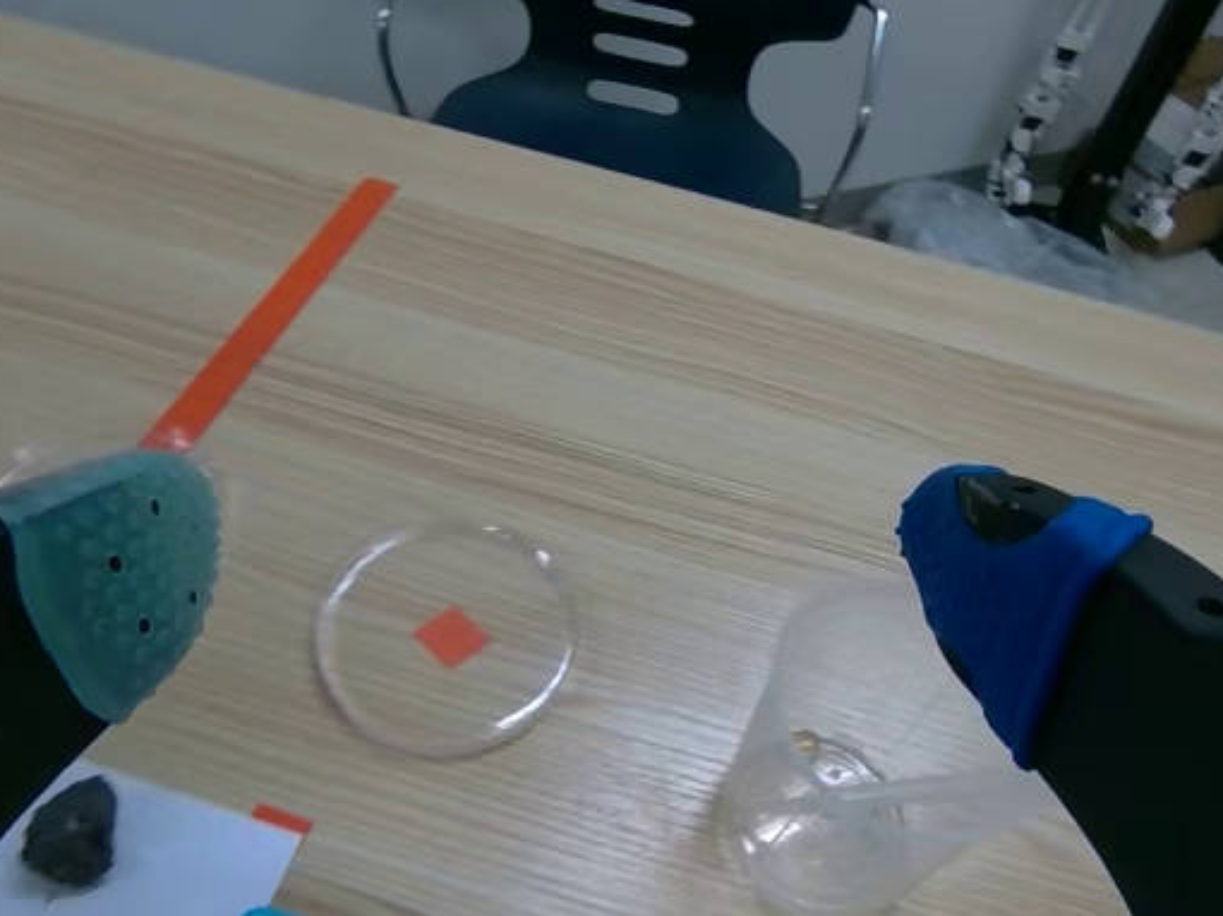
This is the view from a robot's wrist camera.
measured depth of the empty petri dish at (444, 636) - 34.0 cm
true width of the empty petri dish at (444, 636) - 9.2 cm
